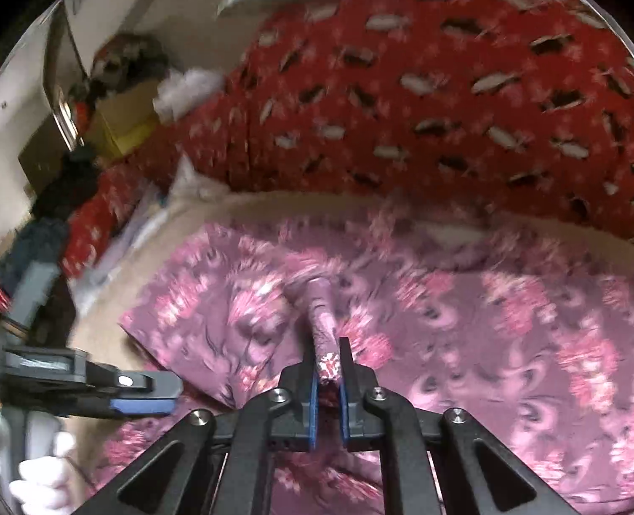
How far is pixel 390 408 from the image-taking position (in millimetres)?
64

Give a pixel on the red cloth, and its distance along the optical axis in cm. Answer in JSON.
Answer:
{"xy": [424, 98], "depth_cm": 21.9}

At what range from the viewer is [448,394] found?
11.0 centimetres

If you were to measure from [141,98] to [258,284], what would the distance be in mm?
815

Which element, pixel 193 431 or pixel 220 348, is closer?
pixel 193 431

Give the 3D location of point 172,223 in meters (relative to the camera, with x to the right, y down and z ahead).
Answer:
(-0.266, -0.066, 0.421)

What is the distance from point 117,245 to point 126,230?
0.052 meters

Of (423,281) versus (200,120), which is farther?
(200,120)

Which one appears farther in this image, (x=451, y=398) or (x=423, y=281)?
(x=423, y=281)

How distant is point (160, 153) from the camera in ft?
1.808

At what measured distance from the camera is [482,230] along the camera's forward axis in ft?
0.587

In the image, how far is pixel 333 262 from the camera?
20.5cm

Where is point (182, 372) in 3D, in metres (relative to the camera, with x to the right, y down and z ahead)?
(-0.101, 0.084, 0.159)

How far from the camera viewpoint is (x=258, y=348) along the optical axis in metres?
0.145

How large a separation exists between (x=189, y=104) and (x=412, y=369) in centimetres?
59.3

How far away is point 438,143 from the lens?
9.75 inches

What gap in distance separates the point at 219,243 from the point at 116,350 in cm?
19.8

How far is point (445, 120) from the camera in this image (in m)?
0.224
